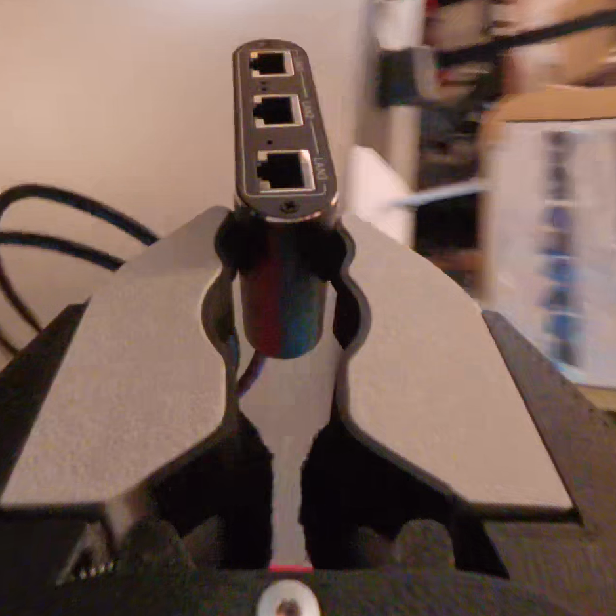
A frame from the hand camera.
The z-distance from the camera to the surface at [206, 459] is 2.8in.
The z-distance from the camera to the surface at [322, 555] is 18.7in.
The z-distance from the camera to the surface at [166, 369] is 3.2in.
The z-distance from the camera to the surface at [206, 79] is 15.7in.
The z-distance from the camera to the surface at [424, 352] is 3.4in.
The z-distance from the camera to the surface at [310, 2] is 21.2in.
